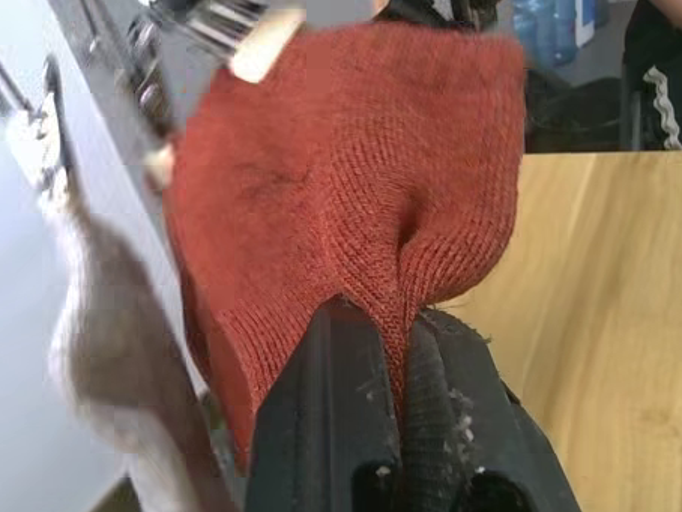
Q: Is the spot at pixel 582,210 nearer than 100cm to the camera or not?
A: yes
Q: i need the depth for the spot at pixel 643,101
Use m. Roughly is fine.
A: The spot at pixel 643,101 has a depth from the camera of 0.95m.
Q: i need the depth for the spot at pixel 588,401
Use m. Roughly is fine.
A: Looking through the camera, the spot at pixel 588,401 is about 0.32m away.
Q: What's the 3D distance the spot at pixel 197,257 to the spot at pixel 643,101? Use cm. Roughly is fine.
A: Going straight from the spot at pixel 197,257 to the spot at pixel 643,101 covers 101cm.
